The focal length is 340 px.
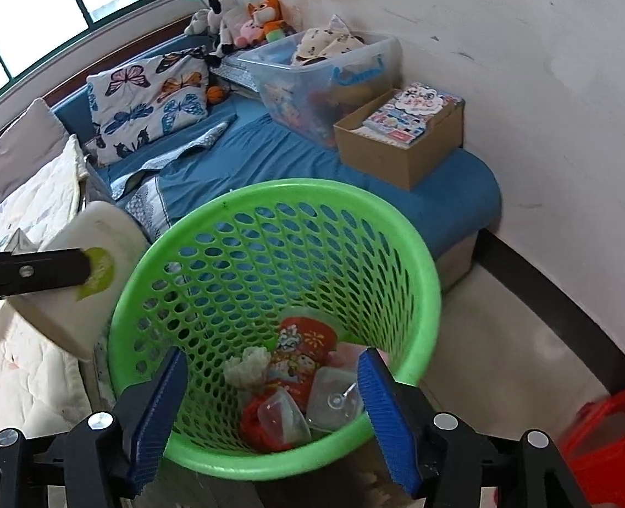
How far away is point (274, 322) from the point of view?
0.459 m

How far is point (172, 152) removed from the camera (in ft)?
3.682

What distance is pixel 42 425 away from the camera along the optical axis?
0.524 feet

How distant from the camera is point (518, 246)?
0.782m

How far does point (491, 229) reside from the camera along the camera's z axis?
33.54 inches

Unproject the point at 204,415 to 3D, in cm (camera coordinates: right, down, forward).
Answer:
(-10.5, 16.3, 30.1)

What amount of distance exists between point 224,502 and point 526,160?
0.813m

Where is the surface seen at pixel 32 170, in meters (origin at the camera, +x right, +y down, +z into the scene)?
(-1.293, -0.418, 1.152)

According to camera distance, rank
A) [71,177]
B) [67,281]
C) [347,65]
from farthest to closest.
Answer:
1. [347,65]
2. [71,177]
3. [67,281]

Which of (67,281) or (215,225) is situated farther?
(215,225)

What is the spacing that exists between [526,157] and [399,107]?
1.098 feet

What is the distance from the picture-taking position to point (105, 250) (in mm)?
163

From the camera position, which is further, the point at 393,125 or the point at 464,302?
the point at 464,302

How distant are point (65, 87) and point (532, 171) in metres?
2.182

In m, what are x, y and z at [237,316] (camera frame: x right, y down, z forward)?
(-0.095, 0.080, 0.416)

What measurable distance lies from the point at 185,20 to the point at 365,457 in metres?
2.196

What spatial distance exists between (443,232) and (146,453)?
702mm

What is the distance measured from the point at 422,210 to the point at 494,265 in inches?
15.41

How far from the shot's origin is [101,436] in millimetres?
59

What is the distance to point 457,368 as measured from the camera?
773mm

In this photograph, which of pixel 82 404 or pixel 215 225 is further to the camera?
pixel 215 225

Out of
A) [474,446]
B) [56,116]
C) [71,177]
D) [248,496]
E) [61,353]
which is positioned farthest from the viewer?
[56,116]

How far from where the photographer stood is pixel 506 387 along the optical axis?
2.307 ft
